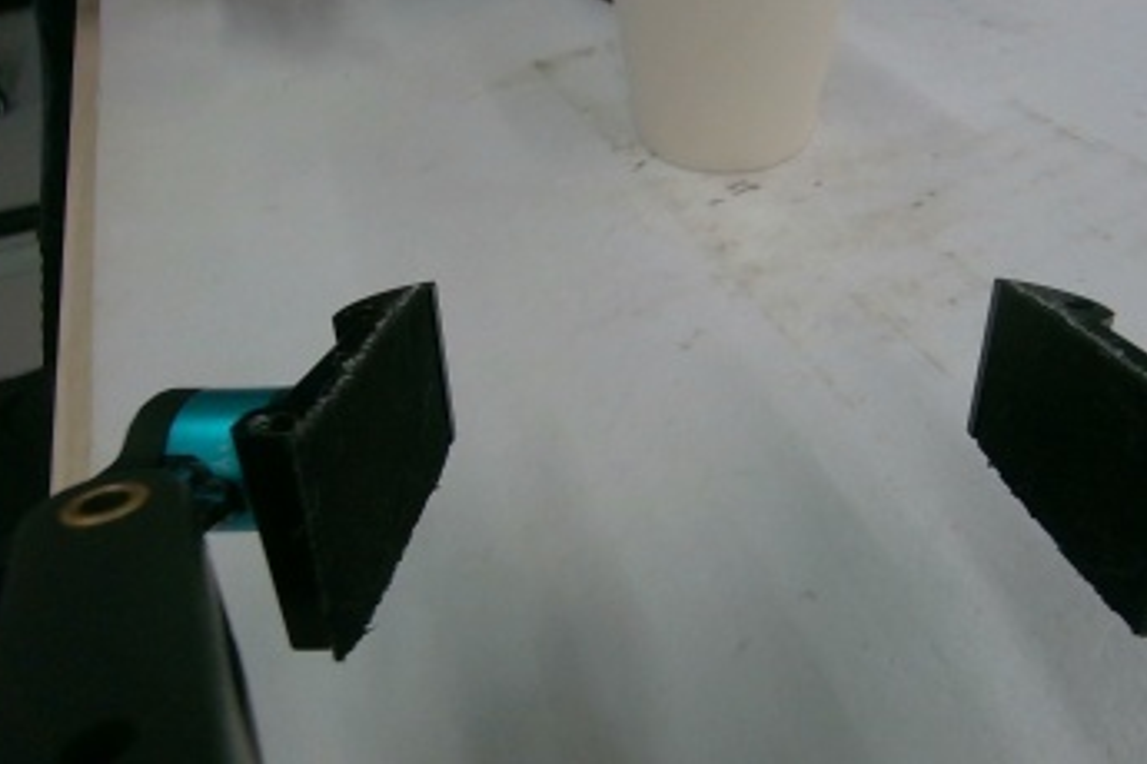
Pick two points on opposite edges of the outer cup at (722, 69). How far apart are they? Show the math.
Real span ~ 5.3 cm
Endpoints: (626, 69), (826, 69)
Apparent span = 826 - 626 = 200 px
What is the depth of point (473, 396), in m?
0.152
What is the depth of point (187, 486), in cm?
6.8
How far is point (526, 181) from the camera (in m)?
0.204
